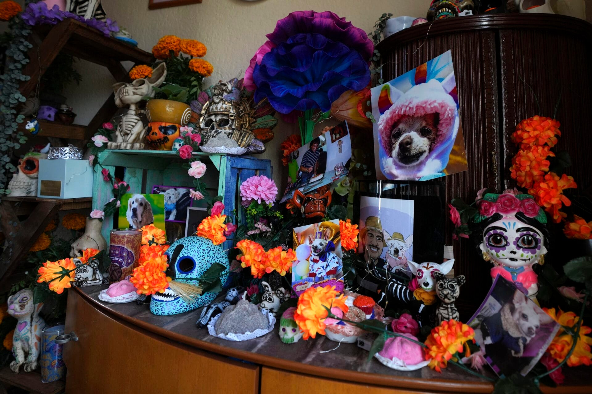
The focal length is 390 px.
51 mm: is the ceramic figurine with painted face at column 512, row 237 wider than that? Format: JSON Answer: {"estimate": true}
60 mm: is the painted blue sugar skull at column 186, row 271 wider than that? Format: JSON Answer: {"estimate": true}
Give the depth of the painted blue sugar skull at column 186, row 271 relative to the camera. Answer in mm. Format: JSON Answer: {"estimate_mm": 744}
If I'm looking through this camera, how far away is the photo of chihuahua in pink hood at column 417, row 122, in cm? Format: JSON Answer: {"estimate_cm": 75.3}
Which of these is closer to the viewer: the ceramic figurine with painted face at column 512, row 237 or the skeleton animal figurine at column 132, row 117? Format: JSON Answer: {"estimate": "ceramic figurine with painted face"}
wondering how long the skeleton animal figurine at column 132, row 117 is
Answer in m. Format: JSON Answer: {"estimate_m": 0.251}
